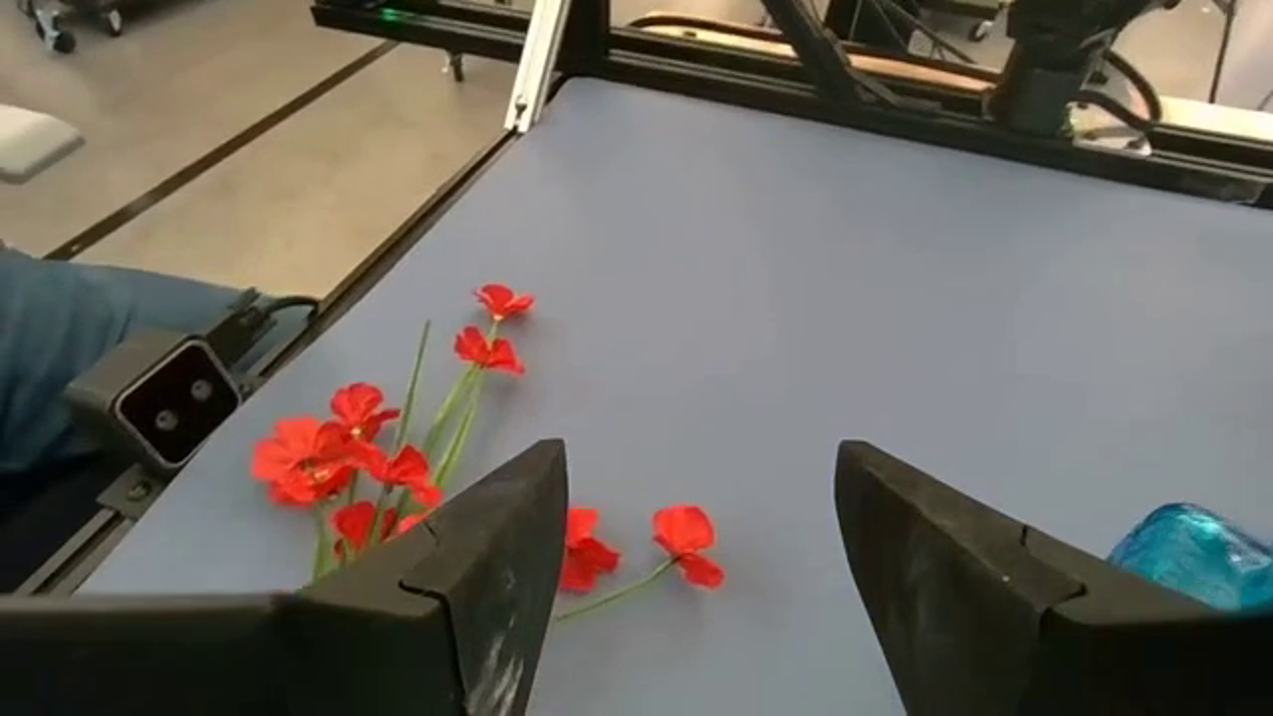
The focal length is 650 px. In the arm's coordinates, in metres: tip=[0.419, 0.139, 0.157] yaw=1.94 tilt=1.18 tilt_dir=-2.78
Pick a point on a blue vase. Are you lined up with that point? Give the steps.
Blue vase: at (1186, 547)
Where the gripper would land, going straight down: below the image
Gap right in the image: about 0.131 m
Gap up in the image: about 0.021 m
Image right, in the arm's axes = (cos(yaw), sin(yaw)) = (cos(1.94), sin(1.94)) = (-0.361, 0.933)
Image up, in the arm's axes = (-sin(yaw), cos(yaw)) = (-0.933, -0.361)
Move = gap right * image right + gap up * image up = 0.131 * (-0.361, 0.933) + 0.021 * (-0.933, -0.361) = (-0.067, 0.115) m
Target = tip + move = (0.419, 0.139) + (-0.067, 0.115) = (0.352, 0.254) m
Length of the move = sqrt((-0.067)^2 + 0.115^2) = 0.133 m
Lined up (within 0.02 m)? 0.133 >= 0.02, so no
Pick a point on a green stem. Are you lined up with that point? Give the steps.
Green stem: at (621, 593)
Where the gripper would land, going straight down: below the image
Gap right in the image: about -0.017 m
Gap up in the image: about 0.051 m
Image right, in the arm's axes = (cos(yaw), sin(yaw)) = (cos(1.94), sin(1.94)) = (-0.361, 0.933)
Image up, in the arm's axes = (-sin(yaw), cos(yaw)) = (-0.933, -0.361)
Move = gap right * image right + gap up * image up = -0.017 * (-0.361, 0.933) + 0.051 * (-0.933, -0.361) = (-0.041, -0.034) m
Target = tip + move = (0.419, 0.139) + (-0.041, -0.034) = (0.378, 0.105) m
Length of the move = sqrt((-0.041)^2 + (-0.034)^2) = 0.053 m
Lined up (within 0.02 m)? 0.053 >= 0.02, so no
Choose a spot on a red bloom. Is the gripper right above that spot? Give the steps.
Red bloom: at (683, 526)
Where the gripper would land, going straight down: below the image
Gap right in the image: about 0.006 m
Gap up in the image: about 0.069 m
Image right, in the arm's axes = (cos(yaw), sin(yaw)) = (cos(1.94), sin(1.94)) = (-0.361, 0.933)
Image up, in the arm's axes = (-sin(yaw), cos(yaw)) = (-0.933, -0.361)
Move = gap right * image right + gap up * image up = 0.006 * (-0.361, 0.933) + 0.069 * (-0.933, -0.361) = (-0.067, -0.019) m
Target = tip + move = (0.419, 0.139) + (-0.067, -0.019) = (0.352, 0.120) m
Length of the move = sqrt((-0.067)^2 + (-0.019)^2) = 0.070 m
Lined up (within 0.02 m)? 0.070 >= 0.02, so no
